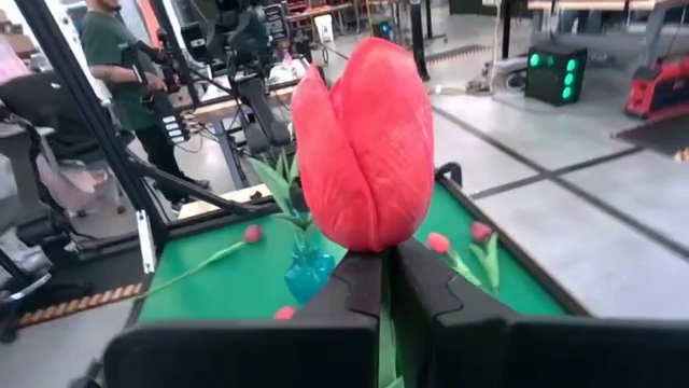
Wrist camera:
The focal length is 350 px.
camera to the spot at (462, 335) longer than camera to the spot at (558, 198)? nope
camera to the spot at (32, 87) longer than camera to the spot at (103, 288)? yep
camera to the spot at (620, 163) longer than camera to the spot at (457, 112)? nope
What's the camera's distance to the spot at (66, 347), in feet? 5.8ft
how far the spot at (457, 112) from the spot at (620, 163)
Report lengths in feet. 5.0ft
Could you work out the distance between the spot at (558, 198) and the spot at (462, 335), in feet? 7.8ft
